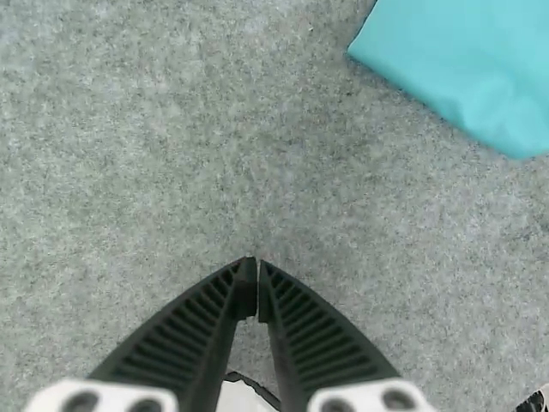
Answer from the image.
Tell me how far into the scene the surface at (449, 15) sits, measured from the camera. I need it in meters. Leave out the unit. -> 0.255
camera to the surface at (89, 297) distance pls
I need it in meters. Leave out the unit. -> 0.248
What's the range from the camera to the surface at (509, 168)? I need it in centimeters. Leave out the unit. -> 28.0
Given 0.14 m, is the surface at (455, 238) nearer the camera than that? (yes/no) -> no
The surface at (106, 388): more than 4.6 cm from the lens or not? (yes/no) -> yes
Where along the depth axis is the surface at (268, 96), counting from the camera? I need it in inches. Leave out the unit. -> 10.4
